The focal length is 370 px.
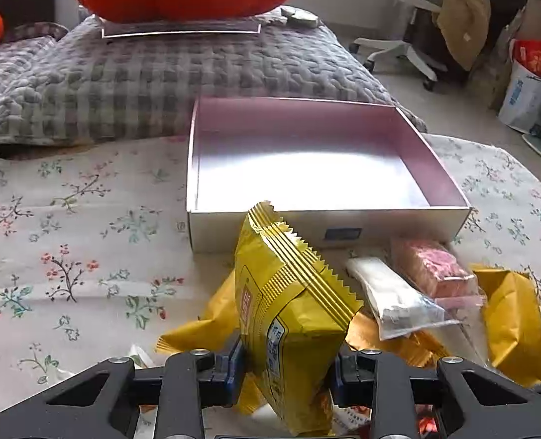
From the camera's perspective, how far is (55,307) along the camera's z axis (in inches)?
9.66

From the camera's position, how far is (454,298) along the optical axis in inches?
9.31

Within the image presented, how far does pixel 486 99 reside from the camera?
5.570ft

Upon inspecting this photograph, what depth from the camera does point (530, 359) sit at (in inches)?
8.33

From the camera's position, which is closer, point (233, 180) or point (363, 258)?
point (363, 258)

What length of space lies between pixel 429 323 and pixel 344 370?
13.5 centimetres

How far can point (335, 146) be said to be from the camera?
17.41 inches

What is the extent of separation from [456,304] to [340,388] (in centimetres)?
17.9

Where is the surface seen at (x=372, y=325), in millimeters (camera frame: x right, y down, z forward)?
(68, 71, 236)

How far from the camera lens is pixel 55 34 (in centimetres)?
60.9

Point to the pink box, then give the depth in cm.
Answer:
(437, 171), 36.4 cm

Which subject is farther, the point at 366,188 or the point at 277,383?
the point at 366,188

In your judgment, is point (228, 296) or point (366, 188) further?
point (366, 188)

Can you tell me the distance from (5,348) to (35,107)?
0.961 ft

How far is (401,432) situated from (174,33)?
0.568 m

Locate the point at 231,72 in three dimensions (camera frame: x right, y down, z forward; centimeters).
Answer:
(-5.0, -18.2, 43.6)

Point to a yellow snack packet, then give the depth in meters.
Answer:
(287, 296), 0.106 meters

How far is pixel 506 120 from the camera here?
5.101 ft

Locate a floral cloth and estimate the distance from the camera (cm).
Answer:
(54,251), 28.3 cm

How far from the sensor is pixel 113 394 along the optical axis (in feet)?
0.242
